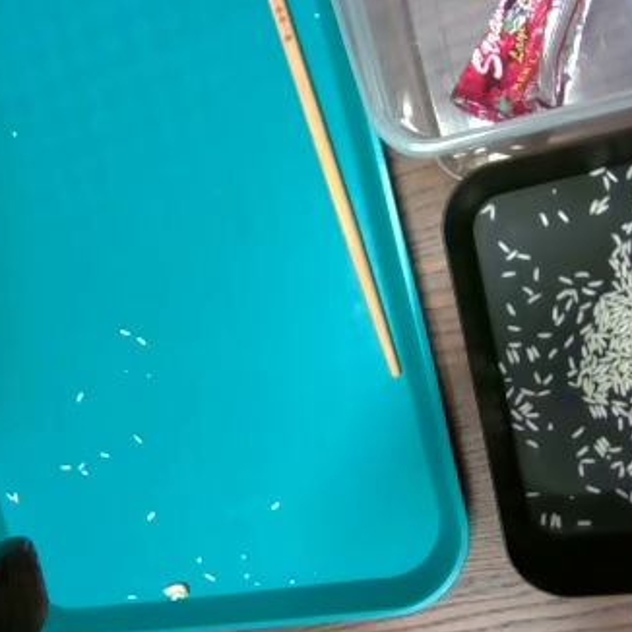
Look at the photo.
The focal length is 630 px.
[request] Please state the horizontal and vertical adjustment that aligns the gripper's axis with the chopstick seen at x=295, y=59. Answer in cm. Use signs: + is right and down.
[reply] -2.2, -7.1
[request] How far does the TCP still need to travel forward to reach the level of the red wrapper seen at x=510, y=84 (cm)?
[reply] 21.2
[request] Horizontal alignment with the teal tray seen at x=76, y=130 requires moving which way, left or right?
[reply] left
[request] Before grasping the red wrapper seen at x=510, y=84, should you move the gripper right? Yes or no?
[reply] yes
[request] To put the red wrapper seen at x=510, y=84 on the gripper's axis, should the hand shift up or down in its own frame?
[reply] up
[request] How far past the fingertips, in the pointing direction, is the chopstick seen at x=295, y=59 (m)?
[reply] 0.254
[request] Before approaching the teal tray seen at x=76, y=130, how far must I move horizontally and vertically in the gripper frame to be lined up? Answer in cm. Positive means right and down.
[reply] -14.4, -3.6
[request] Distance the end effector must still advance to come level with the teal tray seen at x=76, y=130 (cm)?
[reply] 28.2
